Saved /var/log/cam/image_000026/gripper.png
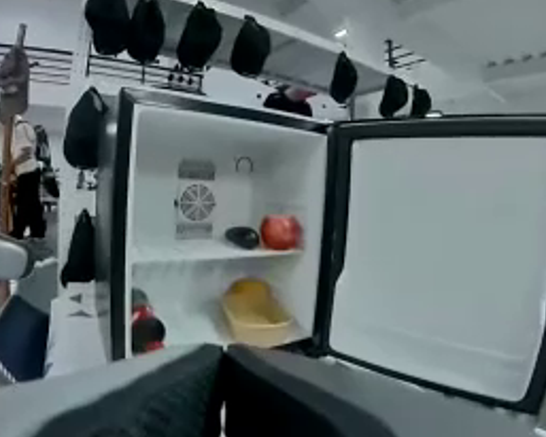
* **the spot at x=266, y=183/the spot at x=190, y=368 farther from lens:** the spot at x=266, y=183
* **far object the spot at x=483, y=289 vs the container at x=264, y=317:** the container at x=264, y=317
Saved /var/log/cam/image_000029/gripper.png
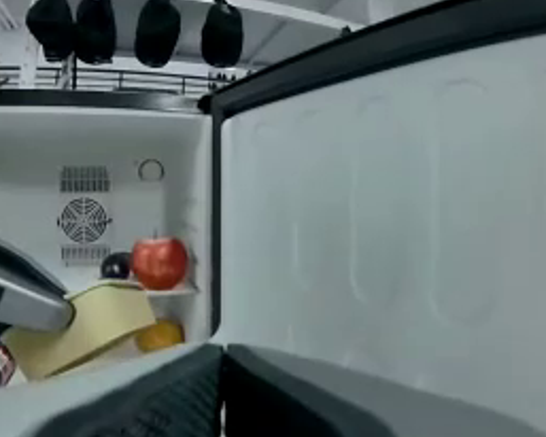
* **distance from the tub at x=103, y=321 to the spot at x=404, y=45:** 11.4 inches
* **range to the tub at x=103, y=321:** 8.5 inches
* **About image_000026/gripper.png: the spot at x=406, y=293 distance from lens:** 21.6 inches
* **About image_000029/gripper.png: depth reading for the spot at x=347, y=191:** 9.6 inches
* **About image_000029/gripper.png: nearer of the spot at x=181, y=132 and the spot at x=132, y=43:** the spot at x=181, y=132
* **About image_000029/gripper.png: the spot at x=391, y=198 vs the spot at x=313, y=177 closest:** the spot at x=391, y=198
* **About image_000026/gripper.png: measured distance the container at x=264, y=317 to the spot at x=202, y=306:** 6.0 inches
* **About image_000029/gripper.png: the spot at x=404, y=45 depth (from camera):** 7.6 inches
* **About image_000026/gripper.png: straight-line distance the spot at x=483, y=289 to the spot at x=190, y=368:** 20.8 inches
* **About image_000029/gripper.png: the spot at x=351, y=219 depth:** 9.6 inches
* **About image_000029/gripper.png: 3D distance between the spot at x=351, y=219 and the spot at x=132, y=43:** 44.6 inches
